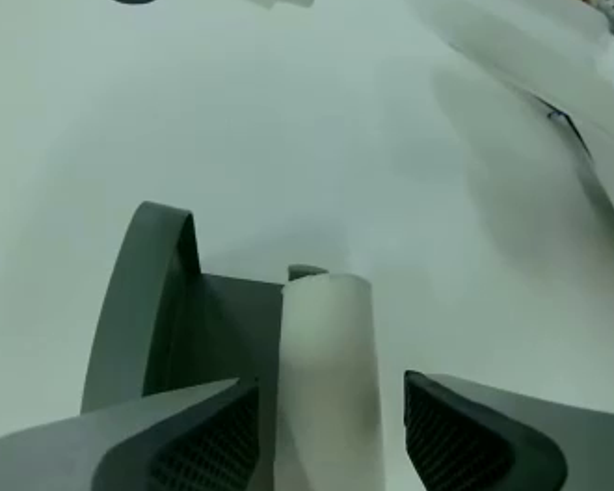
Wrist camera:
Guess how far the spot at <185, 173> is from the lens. approximately 8.9 in
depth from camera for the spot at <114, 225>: approximately 7.6 in
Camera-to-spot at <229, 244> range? approximately 8.3 in
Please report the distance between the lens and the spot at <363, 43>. approximately 13.1 in
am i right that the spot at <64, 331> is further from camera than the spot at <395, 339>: no
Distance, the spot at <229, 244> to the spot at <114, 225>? approximately 3.6 in
